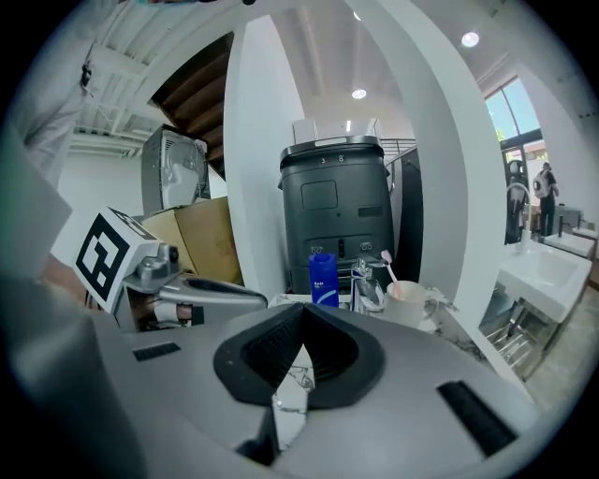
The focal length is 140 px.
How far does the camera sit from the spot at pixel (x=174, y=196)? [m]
Around 0.946 m
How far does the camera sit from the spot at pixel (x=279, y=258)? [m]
Around 0.964 m
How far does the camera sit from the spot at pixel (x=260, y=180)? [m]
Around 0.775 m
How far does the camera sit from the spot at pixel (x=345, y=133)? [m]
Around 4.814 m
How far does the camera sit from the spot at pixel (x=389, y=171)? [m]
Around 0.855 m
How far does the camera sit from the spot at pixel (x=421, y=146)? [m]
Around 0.388 m
